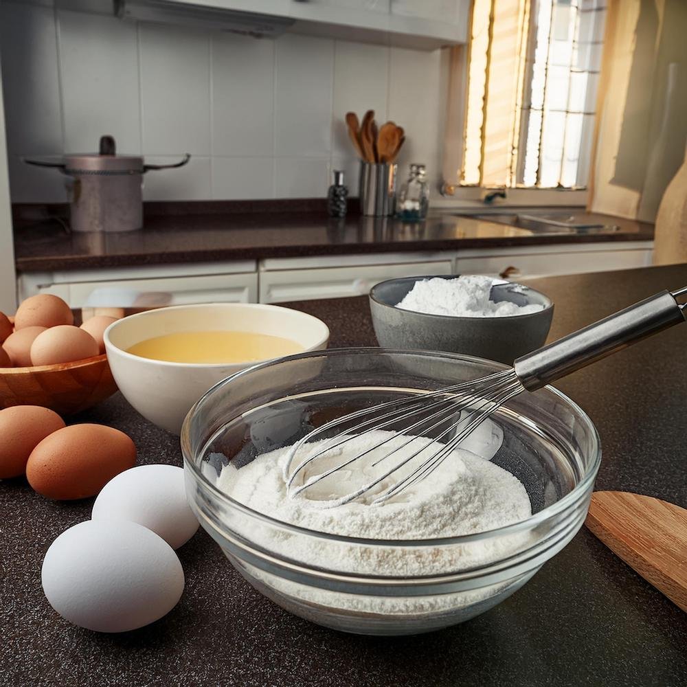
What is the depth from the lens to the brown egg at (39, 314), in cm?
69.9
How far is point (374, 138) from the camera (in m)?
2.346
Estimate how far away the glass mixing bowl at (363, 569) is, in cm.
32.6
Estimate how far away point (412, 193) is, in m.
2.354
